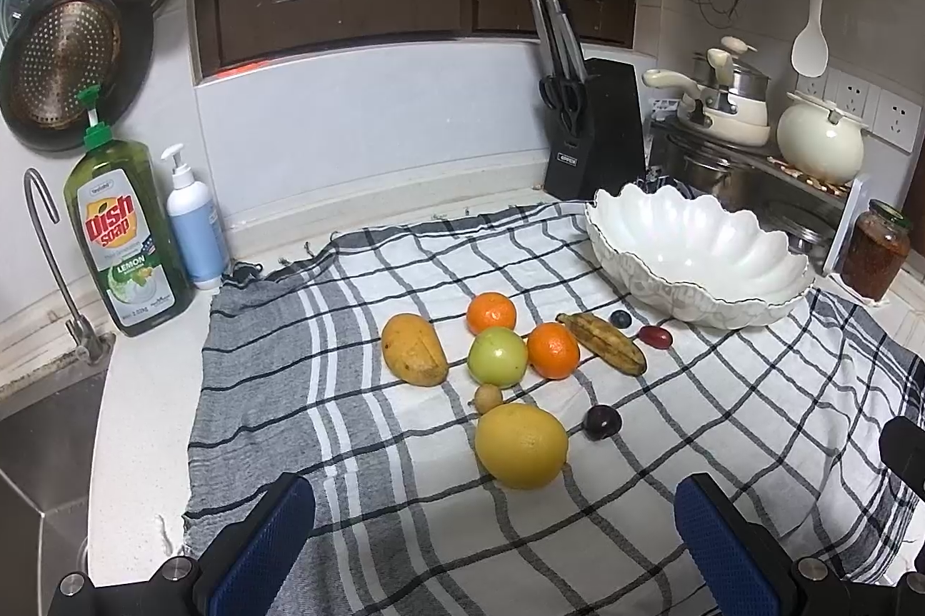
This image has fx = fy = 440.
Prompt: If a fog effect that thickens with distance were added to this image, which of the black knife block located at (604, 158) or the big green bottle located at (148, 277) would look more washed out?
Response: The black knife block.

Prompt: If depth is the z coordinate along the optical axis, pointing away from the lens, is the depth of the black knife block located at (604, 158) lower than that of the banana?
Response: No.

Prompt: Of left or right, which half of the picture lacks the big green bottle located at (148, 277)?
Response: Right.

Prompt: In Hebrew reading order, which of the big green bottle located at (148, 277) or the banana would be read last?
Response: The big green bottle.

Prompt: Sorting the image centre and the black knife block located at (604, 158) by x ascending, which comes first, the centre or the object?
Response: The centre.

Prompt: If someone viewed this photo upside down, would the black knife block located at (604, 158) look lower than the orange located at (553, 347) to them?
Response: Yes.

